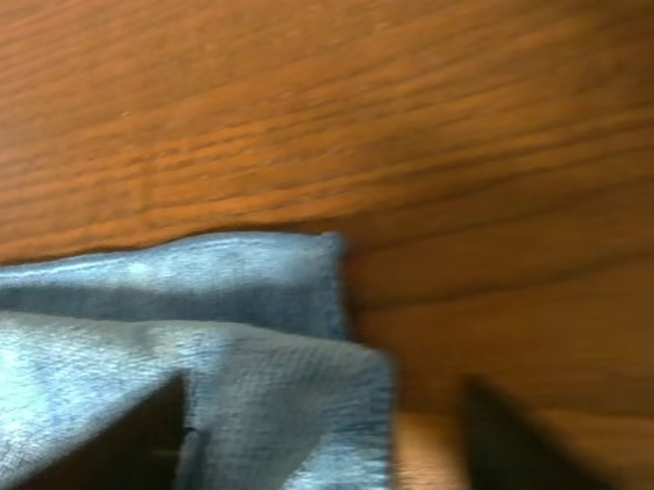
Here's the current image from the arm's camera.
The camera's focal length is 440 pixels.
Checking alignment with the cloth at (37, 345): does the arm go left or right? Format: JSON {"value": "left"}
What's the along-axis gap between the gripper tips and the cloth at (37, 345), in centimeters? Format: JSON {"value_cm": 4.8}
